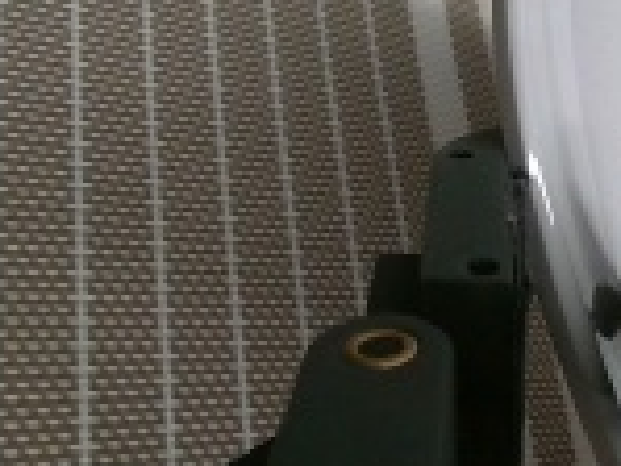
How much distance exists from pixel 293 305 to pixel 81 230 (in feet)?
0.126

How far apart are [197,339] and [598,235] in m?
0.081

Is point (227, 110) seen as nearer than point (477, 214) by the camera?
No

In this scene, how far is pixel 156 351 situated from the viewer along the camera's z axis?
0.509 ft

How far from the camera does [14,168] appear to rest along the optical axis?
0.155 m

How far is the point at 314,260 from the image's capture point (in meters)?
0.175

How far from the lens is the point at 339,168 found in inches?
7.29

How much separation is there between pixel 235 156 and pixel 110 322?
0.039 metres

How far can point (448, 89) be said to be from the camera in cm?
20.8

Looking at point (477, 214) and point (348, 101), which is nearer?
point (477, 214)

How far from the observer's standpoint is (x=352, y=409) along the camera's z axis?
0.213ft

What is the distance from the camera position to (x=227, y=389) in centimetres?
15.8

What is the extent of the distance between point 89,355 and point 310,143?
6.0 cm

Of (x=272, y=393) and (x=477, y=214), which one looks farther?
(x=272, y=393)

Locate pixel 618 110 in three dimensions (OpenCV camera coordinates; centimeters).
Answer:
(5.2, -2.1, 14.5)

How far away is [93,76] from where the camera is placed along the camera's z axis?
167 millimetres

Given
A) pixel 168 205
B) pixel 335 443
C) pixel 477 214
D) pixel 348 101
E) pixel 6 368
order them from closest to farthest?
1. pixel 335 443
2. pixel 477 214
3. pixel 6 368
4. pixel 168 205
5. pixel 348 101

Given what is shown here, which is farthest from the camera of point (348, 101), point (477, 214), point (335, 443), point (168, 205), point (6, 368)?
point (348, 101)

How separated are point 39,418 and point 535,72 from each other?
90 millimetres

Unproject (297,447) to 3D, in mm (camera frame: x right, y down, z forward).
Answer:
(0, 14, 62)

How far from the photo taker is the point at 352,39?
199 mm

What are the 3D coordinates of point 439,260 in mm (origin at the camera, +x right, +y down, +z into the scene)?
(11, 2, 78)

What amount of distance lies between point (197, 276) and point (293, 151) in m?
0.034
